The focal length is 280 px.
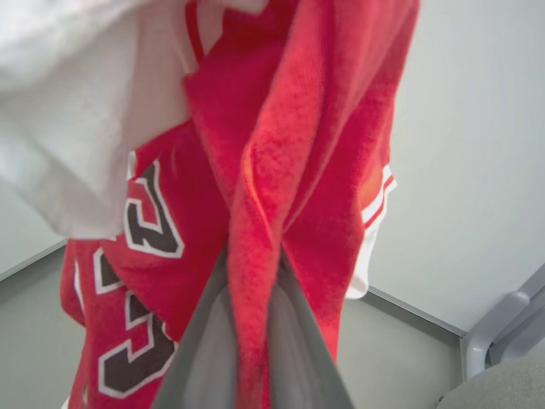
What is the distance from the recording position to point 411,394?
601 millimetres

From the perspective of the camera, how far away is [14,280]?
0.587 metres

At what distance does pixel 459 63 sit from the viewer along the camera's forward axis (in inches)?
18.69

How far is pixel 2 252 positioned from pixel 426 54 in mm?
884

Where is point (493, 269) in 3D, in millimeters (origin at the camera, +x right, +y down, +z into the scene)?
(440, 130, 592)

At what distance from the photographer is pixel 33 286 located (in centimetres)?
58.9

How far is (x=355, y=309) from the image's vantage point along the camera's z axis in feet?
2.460

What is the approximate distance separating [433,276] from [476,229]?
14.0 cm

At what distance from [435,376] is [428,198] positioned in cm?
40.3

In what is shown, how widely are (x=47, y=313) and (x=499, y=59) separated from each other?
962 millimetres

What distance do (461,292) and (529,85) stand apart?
419 millimetres

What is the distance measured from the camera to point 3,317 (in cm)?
51.7

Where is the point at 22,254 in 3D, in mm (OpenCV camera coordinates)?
(-546, 110, 547)

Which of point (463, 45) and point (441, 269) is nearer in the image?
point (463, 45)

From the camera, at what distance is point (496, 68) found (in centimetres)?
45.9

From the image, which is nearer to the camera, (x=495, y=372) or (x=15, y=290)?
(x=495, y=372)

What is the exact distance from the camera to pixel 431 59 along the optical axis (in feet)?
1.595

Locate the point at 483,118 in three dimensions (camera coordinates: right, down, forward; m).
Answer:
(0.353, -0.144, 0.495)

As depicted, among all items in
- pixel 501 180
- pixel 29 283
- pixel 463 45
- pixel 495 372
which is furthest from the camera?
pixel 29 283

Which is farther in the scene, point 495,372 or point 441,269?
point 441,269

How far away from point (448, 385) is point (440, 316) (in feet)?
0.475

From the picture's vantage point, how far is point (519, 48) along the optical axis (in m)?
0.437

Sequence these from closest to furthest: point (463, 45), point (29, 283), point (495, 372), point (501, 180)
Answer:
point (495, 372), point (463, 45), point (501, 180), point (29, 283)
